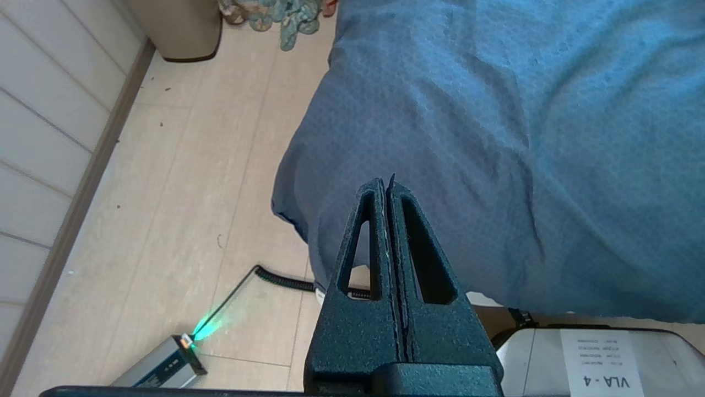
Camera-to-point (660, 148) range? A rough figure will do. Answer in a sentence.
In this image, the depth of point (660, 148) is roughly 0.27 metres.
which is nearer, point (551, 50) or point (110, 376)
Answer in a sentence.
Comparing point (551, 50) and point (110, 376), the smaller distance from the camera belongs to point (551, 50).
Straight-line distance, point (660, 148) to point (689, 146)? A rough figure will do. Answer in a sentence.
A string stretched from point (660, 148) to point (689, 146) would measure 0.02 metres.
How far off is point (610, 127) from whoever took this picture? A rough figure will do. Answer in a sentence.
Along the camera's viewing axis, point (610, 127) is 0.28 metres out.
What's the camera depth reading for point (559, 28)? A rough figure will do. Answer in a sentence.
The depth of point (559, 28) is 0.31 metres.
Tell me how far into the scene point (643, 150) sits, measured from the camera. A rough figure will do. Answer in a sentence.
Relative to the camera, point (643, 150) sits at a depth of 0.27 metres.
